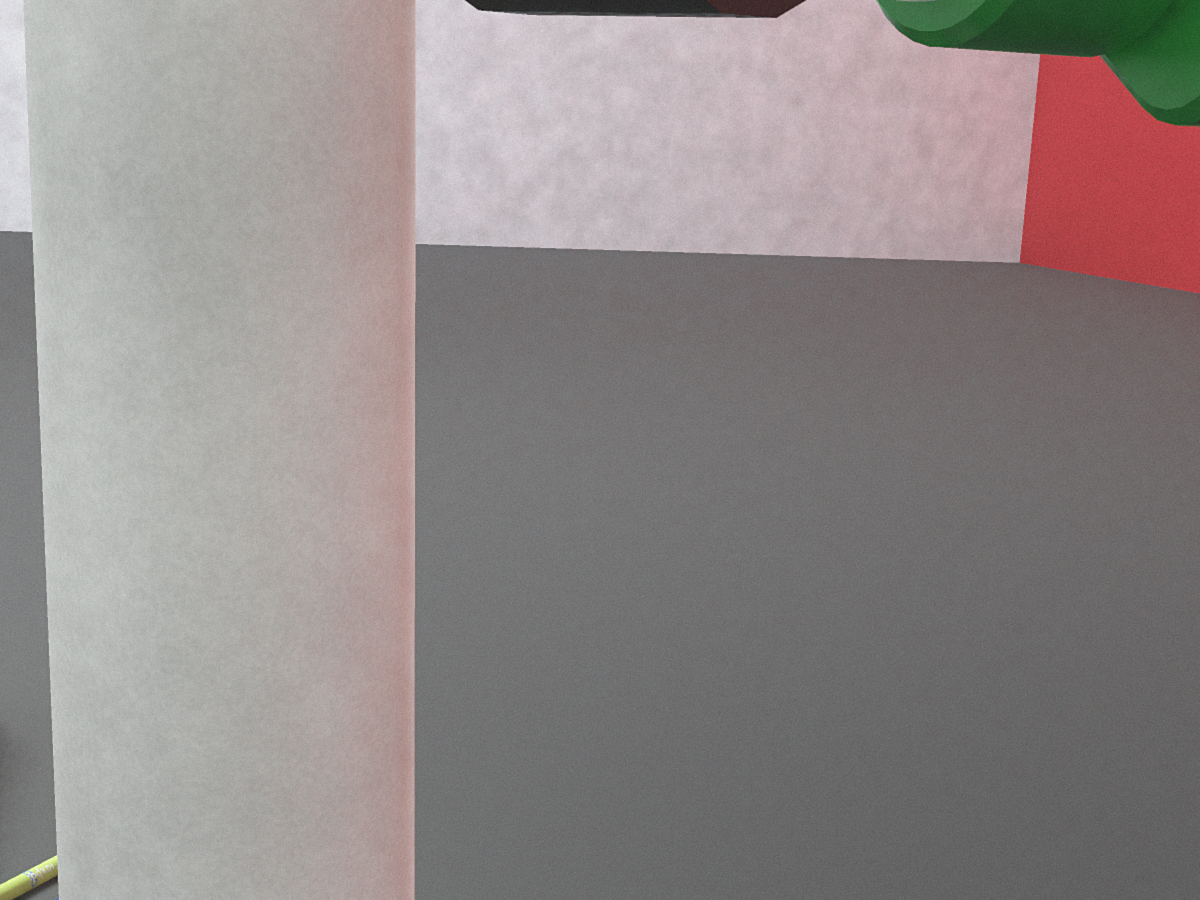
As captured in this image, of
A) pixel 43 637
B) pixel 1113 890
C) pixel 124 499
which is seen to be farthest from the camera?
pixel 43 637

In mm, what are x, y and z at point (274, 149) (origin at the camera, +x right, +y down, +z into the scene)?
(-37, -34, 218)

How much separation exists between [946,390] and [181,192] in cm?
224.3

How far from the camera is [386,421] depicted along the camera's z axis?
236 mm

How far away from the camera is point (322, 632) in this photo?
0.233 m

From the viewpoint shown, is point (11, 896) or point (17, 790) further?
point (17, 790)

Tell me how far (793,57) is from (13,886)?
3.933 m

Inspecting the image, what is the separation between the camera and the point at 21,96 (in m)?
3.866

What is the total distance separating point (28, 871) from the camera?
776mm

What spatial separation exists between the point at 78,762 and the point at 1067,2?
0.241 meters

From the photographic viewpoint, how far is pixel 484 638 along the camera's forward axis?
1.178 metres

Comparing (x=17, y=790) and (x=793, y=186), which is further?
(x=793, y=186)

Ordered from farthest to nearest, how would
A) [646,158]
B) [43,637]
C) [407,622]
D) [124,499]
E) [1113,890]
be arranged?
[646,158] > [43,637] > [1113,890] > [407,622] > [124,499]

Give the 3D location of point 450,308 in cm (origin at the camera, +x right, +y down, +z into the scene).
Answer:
(-23.0, -21.8, 298.9)

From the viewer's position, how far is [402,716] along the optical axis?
0.250 meters

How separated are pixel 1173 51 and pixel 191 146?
241 mm

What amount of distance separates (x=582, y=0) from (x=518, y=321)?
2.527 metres

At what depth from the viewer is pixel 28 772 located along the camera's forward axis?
2.972ft

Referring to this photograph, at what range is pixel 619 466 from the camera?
1.766 metres

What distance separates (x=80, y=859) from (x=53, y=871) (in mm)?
578

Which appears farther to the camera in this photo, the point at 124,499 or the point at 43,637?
the point at 43,637

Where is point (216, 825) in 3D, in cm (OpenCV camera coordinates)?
(-4.6, 4.5, 23.3)

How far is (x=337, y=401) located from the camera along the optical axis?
8.99 inches
